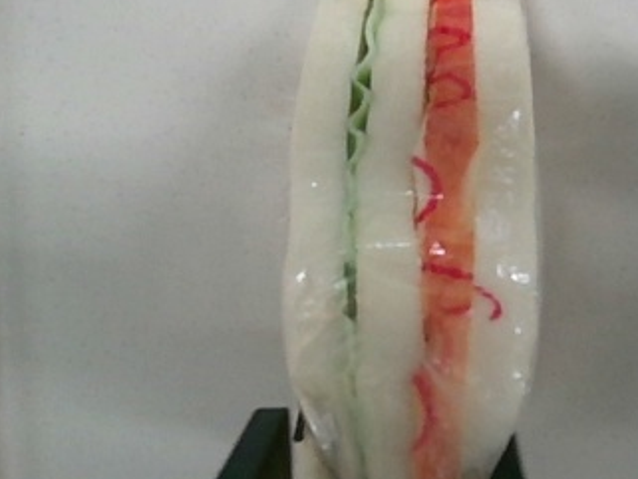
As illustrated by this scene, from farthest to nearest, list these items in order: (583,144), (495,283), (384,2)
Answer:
(583,144)
(384,2)
(495,283)

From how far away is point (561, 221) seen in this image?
0.644 ft

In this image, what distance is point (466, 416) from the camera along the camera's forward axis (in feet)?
0.431

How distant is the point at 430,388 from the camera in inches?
5.21

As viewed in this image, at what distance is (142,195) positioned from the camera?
0.221 metres

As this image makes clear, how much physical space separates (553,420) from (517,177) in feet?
0.364

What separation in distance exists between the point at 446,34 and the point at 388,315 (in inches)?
2.22

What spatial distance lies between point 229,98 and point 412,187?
0.083 m

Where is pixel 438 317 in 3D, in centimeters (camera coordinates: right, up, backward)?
(2.1, -1.3, -13.2)

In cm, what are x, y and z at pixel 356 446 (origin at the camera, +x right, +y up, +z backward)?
(0.7, -3.5, -13.5)

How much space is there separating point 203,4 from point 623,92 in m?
0.107

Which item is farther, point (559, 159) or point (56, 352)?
point (56, 352)

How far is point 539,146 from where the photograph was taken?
0.191 metres

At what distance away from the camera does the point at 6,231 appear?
0.233m

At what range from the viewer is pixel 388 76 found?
0.146 m

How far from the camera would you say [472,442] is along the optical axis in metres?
0.131

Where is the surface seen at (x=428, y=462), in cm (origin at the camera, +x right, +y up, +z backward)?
(1.9, -3.8, -13.3)

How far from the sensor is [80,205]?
0.226 m

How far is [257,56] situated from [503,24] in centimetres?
7.4

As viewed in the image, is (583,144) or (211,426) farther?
(211,426)

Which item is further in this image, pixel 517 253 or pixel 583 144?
pixel 583 144

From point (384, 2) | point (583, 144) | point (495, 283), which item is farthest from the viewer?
point (583, 144)

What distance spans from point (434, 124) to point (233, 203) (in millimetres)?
88
